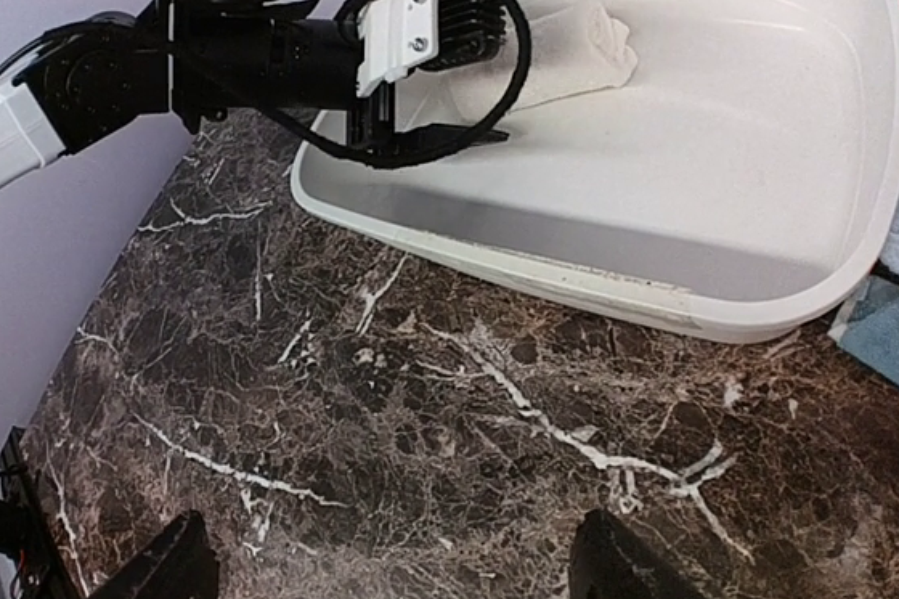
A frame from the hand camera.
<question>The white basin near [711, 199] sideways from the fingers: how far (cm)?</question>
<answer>17.4 cm to the right</answer>
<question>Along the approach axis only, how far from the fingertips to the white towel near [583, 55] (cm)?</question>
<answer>Approx. 32.2 cm</answer>
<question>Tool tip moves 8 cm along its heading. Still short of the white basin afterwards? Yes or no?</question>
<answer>Yes</answer>
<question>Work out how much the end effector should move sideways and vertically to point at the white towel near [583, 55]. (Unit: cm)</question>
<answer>13.4 cm to the right; 6.8 cm up</answer>
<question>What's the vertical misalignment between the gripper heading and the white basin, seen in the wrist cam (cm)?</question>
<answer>0.5 cm up</answer>
